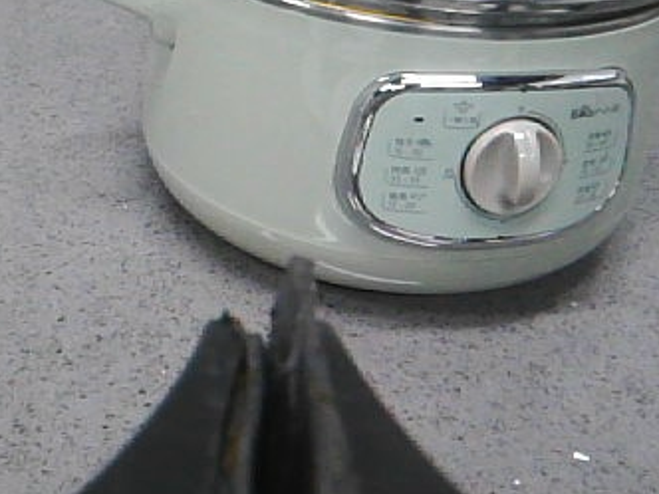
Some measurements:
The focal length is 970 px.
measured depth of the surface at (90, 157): 510 mm
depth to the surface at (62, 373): 372 mm
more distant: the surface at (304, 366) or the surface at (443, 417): the surface at (443, 417)
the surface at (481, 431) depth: 372 mm
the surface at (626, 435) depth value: 379 mm
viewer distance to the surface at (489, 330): 425 mm
